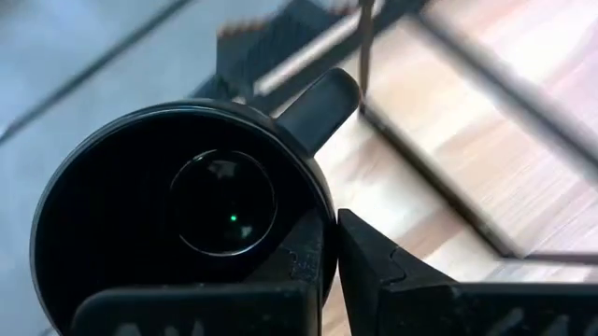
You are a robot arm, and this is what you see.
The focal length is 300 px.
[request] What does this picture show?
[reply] A black mug is seen from above, close to the dark jaws of a gripper, with a blurry wooden surface and dark bars behind it.
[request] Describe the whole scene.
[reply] A black mug with its handle pointing to the upper right fills much of the left side, and the gripper's dark jaws are along the bottom edge. Behind it, out of focus, are a pale wooden surface, a grey area and some thin dark bars. A small green spot of light shows inside the mug.
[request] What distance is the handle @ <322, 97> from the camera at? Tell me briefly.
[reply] The camera is 12.5 centimeters from the handle @ <322, 97>.
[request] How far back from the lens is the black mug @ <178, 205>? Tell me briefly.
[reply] Roughly 14.2 centimeters from the viewpoint.
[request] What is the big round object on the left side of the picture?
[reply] A black mug
